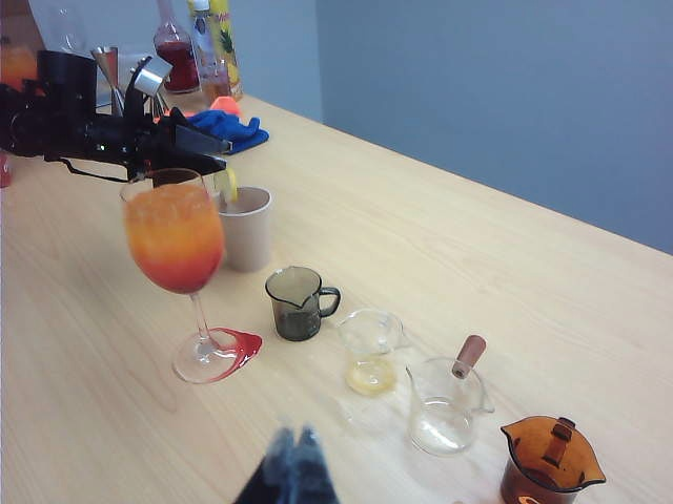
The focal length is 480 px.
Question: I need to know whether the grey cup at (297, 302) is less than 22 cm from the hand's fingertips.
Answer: nope

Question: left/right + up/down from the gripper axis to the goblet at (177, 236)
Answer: 12.8 cm left / 10.8 cm down

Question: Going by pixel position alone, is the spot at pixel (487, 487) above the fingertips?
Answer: nope

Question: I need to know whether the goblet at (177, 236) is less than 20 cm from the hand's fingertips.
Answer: nope

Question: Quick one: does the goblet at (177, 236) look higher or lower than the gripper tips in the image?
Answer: higher

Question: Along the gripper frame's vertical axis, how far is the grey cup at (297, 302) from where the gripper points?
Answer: 22.3 cm down

